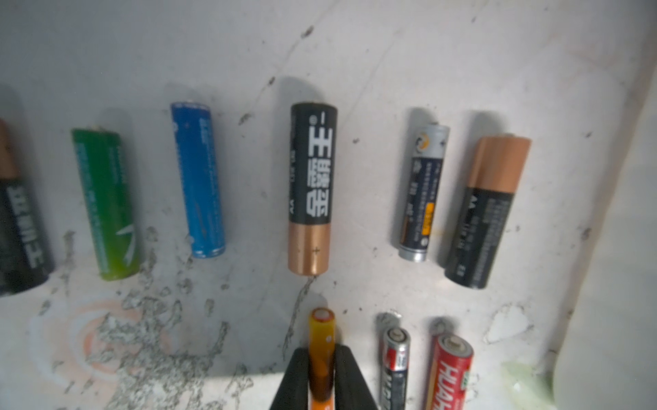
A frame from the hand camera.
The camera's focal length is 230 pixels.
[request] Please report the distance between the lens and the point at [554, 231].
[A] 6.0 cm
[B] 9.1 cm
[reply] [B] 9.1 cm
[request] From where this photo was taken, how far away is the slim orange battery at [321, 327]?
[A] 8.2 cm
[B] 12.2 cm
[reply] [A] 8.2 cm
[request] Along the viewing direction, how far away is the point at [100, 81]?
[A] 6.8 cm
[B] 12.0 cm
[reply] [A] 6.8 cm
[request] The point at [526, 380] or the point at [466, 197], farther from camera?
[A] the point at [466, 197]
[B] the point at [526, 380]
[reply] [B] the point at [526, 380]
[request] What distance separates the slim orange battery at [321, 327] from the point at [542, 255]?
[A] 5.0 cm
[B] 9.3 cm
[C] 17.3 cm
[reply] [B] 9.3 cm
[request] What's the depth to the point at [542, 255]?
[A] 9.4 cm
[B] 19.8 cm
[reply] [A] 9.4 cm
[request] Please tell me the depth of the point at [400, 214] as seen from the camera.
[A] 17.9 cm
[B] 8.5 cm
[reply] [B] 8.5 cm
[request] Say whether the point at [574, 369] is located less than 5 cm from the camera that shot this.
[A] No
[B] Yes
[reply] [A] No
